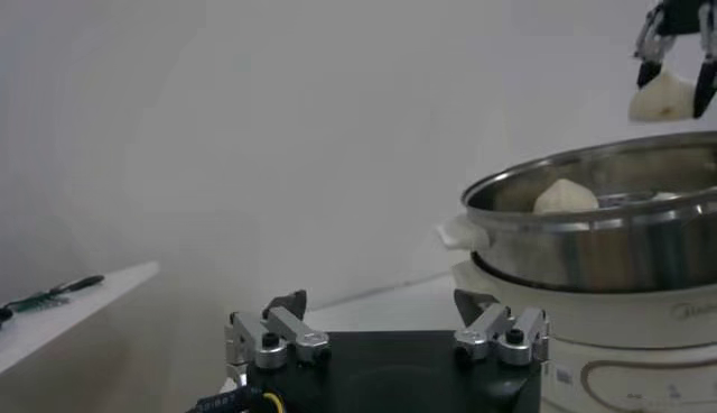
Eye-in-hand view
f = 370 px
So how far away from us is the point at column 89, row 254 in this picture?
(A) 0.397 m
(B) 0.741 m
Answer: B
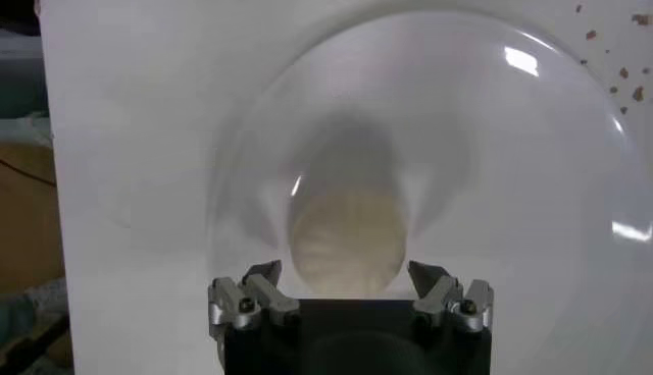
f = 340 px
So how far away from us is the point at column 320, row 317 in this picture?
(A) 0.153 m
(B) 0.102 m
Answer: A
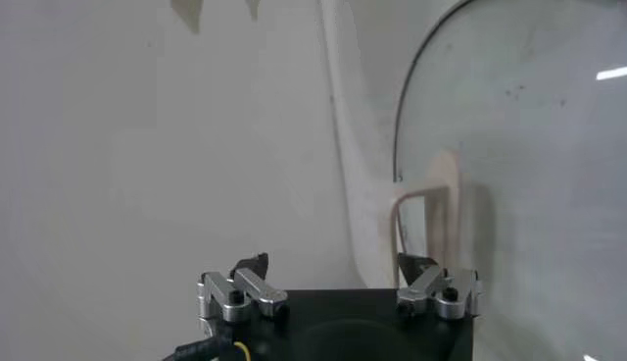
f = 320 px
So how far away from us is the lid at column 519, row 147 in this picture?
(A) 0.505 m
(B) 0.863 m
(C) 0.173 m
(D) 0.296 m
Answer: C
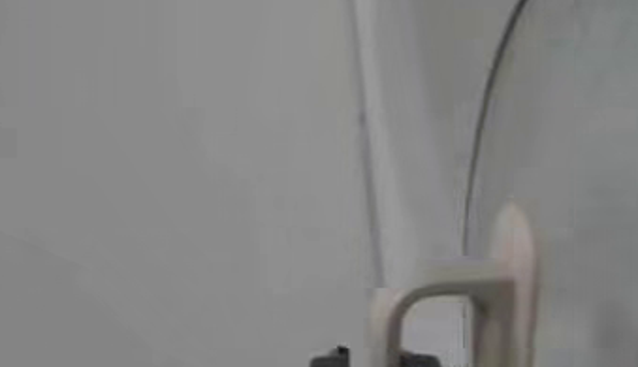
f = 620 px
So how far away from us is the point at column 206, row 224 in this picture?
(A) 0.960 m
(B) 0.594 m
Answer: B
